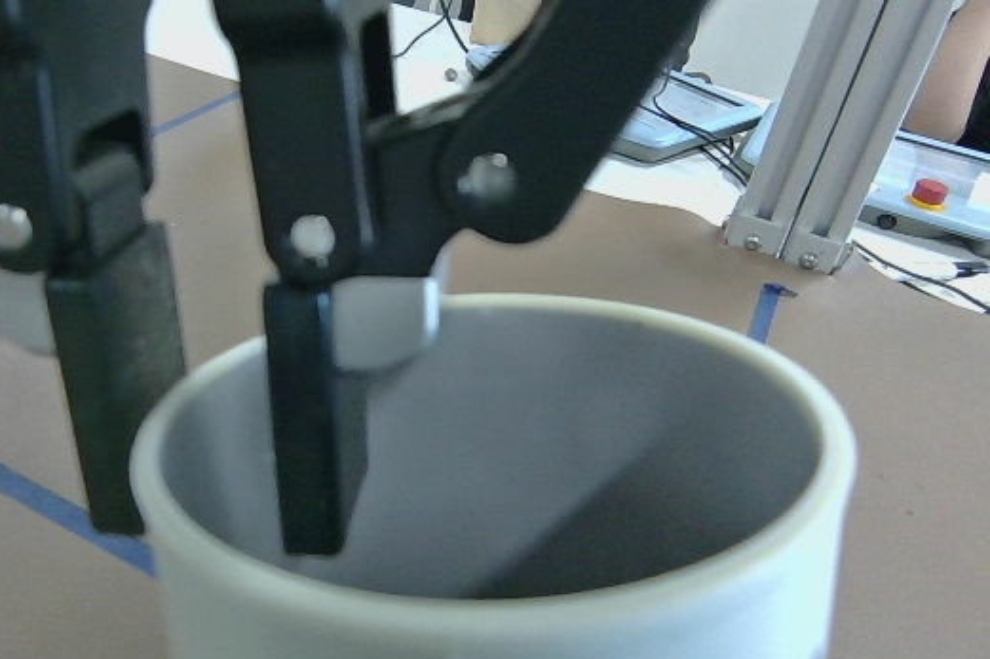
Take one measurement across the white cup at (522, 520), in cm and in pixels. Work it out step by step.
Real size: about 7.7 cm
Endpoints: (147, 520), (840, 520)
Size in the image = 840 - 147 = 693 px
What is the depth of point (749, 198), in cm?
52.6
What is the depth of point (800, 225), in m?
0.520
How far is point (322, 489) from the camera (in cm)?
11.2
